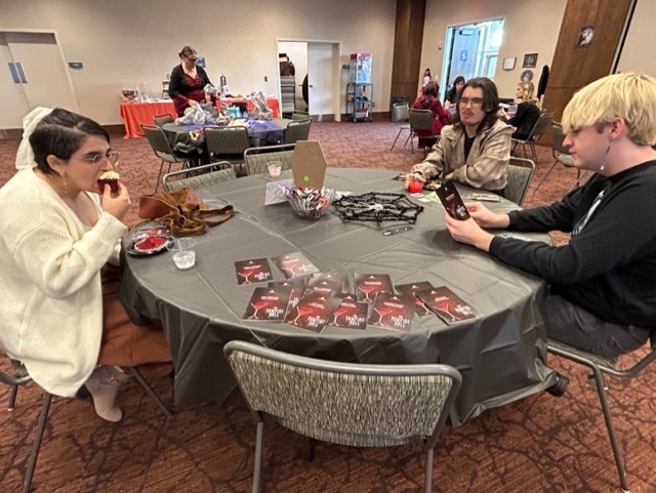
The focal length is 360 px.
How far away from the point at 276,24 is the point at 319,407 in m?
10.2

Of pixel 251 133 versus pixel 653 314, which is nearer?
pixel 653 314

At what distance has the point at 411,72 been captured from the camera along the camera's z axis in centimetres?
1032

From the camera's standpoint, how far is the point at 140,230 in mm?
1513

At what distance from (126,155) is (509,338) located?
22.9 ft

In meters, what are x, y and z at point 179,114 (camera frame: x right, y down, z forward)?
(-2.08, -1.86, 5.05)

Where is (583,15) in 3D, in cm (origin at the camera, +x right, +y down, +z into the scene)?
(421, -380, 591)

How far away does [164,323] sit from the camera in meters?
1.09

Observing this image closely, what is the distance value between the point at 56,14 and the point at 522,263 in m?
9.99

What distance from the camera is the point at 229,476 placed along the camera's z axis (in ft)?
4.49

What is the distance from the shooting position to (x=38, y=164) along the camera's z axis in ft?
3.88

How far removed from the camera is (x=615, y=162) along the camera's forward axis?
1121 millimetres

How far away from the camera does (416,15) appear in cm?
967

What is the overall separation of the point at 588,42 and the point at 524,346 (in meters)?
7.13

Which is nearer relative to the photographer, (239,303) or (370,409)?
(370,409)

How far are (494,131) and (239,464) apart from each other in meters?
2.18

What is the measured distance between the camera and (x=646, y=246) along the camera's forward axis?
3.41 ft

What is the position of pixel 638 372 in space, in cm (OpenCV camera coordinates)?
(100, 41, 116)

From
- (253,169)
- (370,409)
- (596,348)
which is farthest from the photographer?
(253,169)

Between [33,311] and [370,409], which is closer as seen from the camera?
[370,409]

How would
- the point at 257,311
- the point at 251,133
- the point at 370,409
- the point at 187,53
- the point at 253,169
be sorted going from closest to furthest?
the point at 370,409, the point at 257,311, the point at 253,169, the point at 251,133, the point at 187,53

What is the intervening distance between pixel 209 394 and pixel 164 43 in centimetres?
932

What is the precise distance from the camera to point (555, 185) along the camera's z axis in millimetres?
4711
